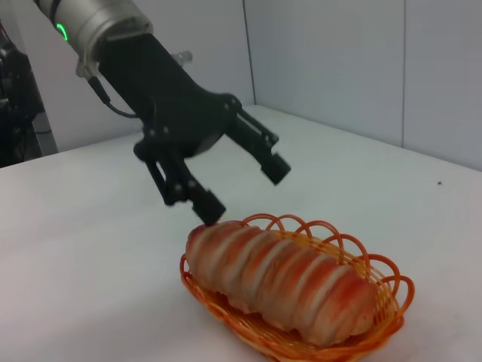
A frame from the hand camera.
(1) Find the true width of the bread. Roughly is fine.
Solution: 2 inches
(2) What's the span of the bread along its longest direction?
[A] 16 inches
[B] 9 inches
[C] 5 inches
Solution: [C]
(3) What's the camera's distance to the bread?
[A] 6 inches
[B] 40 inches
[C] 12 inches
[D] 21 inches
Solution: [C]
